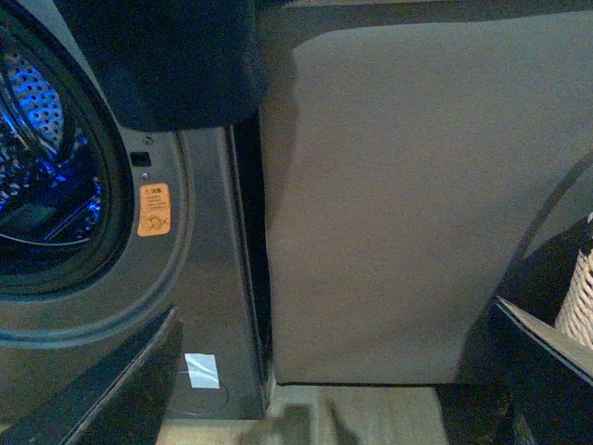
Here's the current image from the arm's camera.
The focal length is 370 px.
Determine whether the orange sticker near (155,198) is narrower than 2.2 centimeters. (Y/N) N
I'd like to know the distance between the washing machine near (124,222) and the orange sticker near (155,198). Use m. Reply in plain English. Measured point to point, the washing machine near (124,222) and the orange sticker near (155,198) are 0.054 meters apart.
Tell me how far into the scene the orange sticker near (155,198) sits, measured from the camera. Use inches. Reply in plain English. In this image, the depth of the orange sticker near (155,198) is roughly 15.6 inches.
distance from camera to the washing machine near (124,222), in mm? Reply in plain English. The estimated depth of the washing machine near (124,222) from the camera is 418 millimeters.
